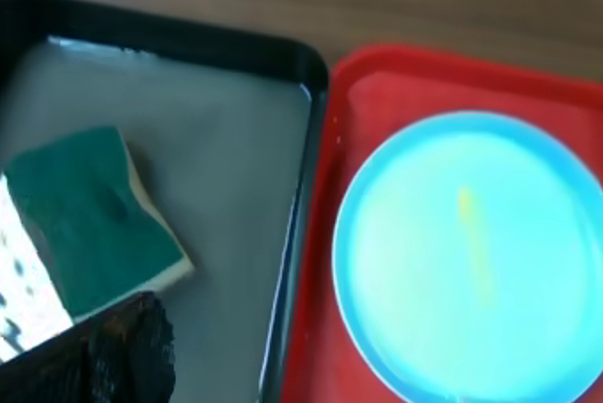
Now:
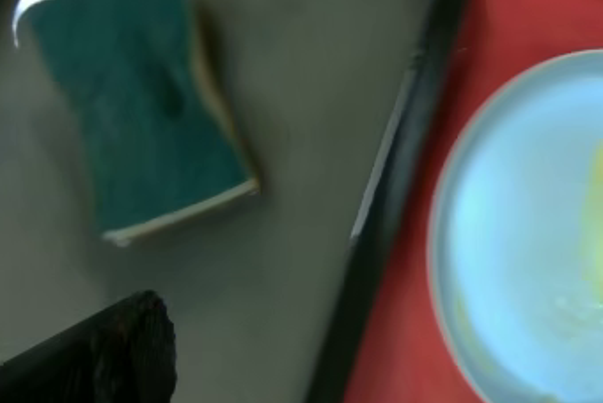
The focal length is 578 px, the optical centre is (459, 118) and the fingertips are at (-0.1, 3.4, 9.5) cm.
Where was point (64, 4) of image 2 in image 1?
[29, 156]
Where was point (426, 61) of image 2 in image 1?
[307, 150]
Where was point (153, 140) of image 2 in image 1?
[107, 241]
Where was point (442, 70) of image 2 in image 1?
[318, 153]
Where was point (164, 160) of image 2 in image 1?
[116, 254]
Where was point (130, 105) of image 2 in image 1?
[86, 220]
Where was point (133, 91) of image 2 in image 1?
[87, 209]
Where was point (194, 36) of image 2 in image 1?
[130, 164]
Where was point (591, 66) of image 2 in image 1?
[433, 128]
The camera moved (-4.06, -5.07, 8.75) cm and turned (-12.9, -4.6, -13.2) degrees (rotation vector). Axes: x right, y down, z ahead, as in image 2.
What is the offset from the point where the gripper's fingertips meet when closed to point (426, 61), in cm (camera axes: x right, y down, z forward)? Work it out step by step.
Same point in image 1: (307, 150)
Lens distortion: small
With the camera's turn undone = (307, 150) rotated by (12.9, 4.6, 13.2) degrees = (365, -10)
Parallax in y = -10 - 61 = -71 px
Pixels from centre = -10 - 118 = -128 px
Depth = (focal length * move down - pixels from centre * move ahead) / parallax = (578 * (-5.07) - (-128) * 8.75) / (-71) = (-2930.46 - (-1120)) / (-71) = -1810.46 / (-71) = 25.5 cm
Right of the camera = (x - centre x) * depth / focal length = (426 - 459) * 25.5 / 578 = -1.5 cm
Down from the camera = (y - centre y) * depth / focal length = (61 - 118) * 25.5 / 578 = -2.5 cm
From the fingertips = (right, down, depth) - fingertips = (-1.5, -2.5, 25.5) - (-0.1, 3.4, 9.5) = (-1.4, -5.9, 16.0) cm
Between the fingers? no
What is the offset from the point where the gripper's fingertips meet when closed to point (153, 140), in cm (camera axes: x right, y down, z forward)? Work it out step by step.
Same point in image 1: (107, 241)
Lens distortion: small
With the camera's turn undone = (107, 241) rotated by (12.9, 4.6, 13.2) degrees = (167, 34)
Parallax in y = 34 - 140 = -106 px
Pixels from centre = 34 - 118 = -84 px
Depth = (focal length * move down - pixels from centre * move ahead) / parallax = (578 * (-5.07) - (-84) * 8.75) / (-106) = (-2930.46 - (-735)) / (-106) = -2195.46 / (-106) = 20.7 cm
Right of the camera = (x - centre x) * depth / focal length = (153 - 459) * 20.7 / 578 = -11.0 cm
Down from the camera = (y - centre y) * depth / focal length = (140 - 118) * 20.7 / 578 = 0.8 cm
From the fingertips = (right, down, depth) - fingertips = (-11.0, 0.8, 20.7) - (-0.1, 3.4, 9.5) = (-10.9, -2.6, 11.2) cm
Between the fingers? no
